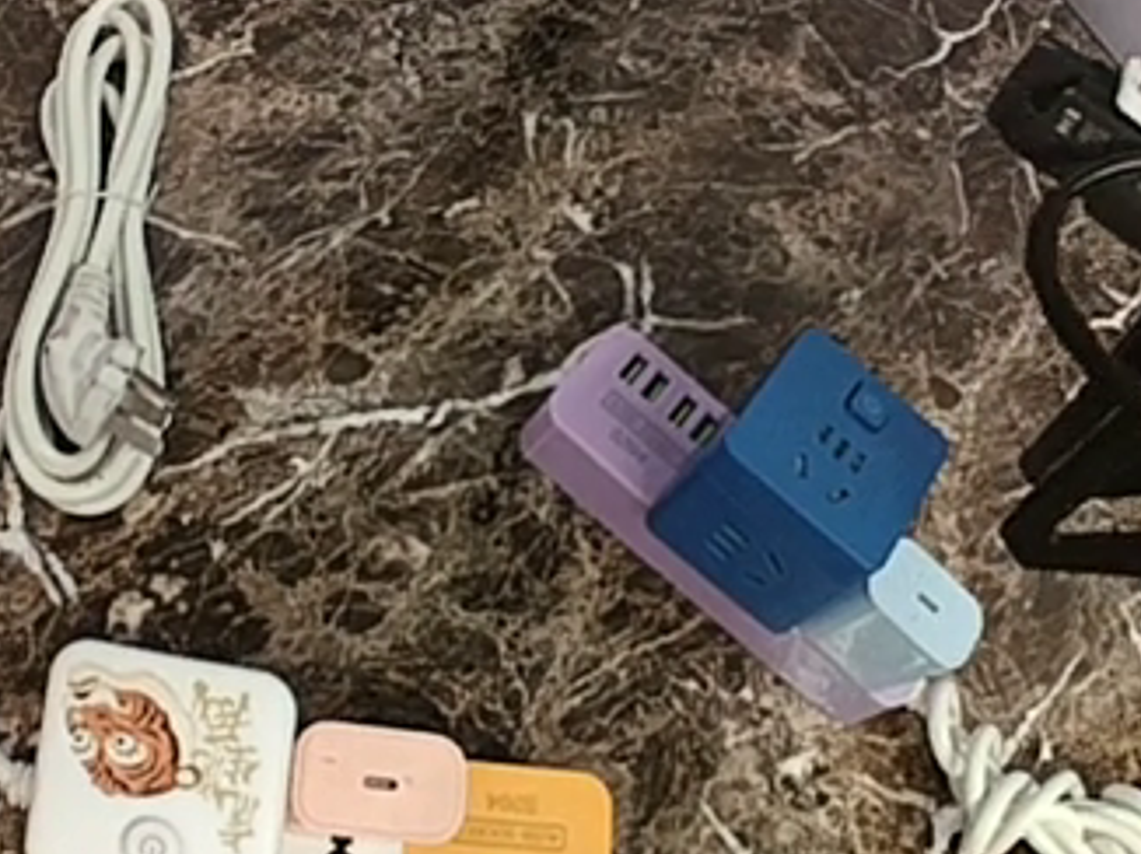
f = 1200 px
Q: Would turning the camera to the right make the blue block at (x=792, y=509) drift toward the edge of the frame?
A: no
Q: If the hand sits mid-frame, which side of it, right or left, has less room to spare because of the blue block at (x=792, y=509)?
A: right
